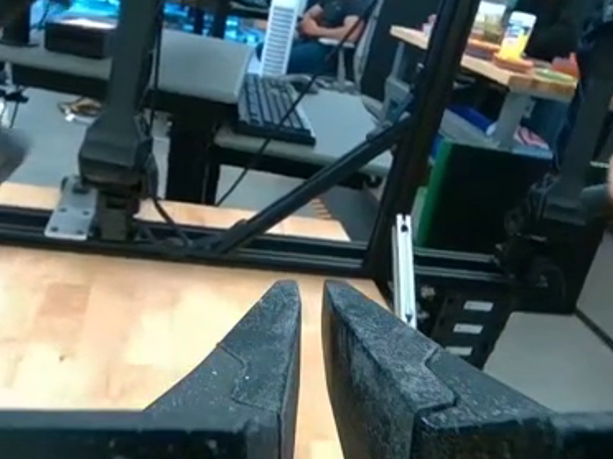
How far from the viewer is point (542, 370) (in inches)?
86.19

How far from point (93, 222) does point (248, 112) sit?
0.434m

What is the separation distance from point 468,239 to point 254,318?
236.2 cm

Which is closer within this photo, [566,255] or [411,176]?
[411,176]

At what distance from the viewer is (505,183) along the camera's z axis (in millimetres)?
2252

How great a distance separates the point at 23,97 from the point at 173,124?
30.7 centimetres

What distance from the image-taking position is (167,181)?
0.977m

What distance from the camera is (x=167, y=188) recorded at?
0.982 m

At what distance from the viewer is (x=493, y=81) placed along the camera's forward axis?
7.975 ft

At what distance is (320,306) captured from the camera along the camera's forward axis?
2.198ft

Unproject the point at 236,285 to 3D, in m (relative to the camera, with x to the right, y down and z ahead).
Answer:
(-0.090, 0.070, 0.670)

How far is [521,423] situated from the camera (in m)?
0.040

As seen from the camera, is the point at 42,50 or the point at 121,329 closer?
the point at 121,329

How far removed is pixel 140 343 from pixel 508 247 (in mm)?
578

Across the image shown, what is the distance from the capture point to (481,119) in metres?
2.707

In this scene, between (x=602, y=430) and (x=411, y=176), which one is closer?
(x=602, y=430)

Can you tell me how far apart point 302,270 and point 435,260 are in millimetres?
226

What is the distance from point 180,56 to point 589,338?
7.354ft

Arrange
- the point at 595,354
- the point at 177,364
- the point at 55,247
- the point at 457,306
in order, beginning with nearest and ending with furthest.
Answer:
the point at 177,364 → the point at 55,247 → the point at 457,306 → the point at 595,354

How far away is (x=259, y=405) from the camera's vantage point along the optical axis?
0.061 metres

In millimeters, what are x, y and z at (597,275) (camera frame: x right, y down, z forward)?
(1625, 258, 3129)

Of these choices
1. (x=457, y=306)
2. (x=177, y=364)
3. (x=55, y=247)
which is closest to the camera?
(x=177, y=364)

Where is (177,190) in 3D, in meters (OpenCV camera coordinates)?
(-0.244, -0.074, 0.985)
